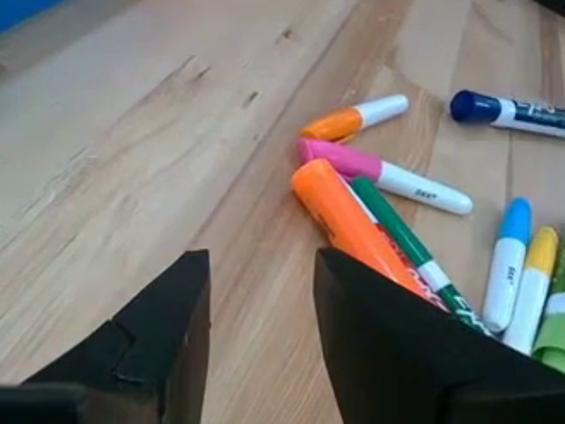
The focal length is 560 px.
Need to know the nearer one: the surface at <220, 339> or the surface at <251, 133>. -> The surface at <220, 339>.
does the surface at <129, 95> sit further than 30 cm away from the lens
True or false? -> false
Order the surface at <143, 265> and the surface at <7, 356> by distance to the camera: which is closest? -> The surface at <7, 356> is in front.
